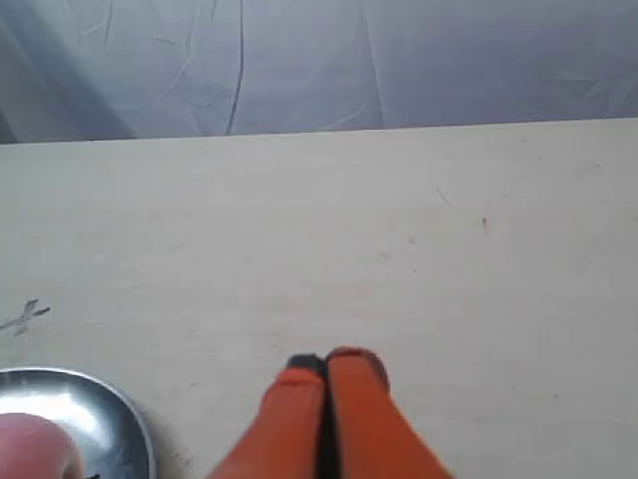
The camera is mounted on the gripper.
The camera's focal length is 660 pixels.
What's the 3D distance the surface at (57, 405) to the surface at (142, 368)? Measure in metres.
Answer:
0.056 meters
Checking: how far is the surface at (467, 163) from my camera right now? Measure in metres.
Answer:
0.610 meters
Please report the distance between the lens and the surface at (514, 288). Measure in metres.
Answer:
0.444 meters
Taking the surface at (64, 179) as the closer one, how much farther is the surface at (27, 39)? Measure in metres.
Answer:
0.204 meters
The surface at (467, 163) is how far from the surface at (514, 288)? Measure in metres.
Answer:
0.196 meters
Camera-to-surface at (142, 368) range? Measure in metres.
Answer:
0.450 meters
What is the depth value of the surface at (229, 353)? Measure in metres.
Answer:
0.445 meters
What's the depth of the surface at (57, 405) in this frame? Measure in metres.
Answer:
0.419 meters
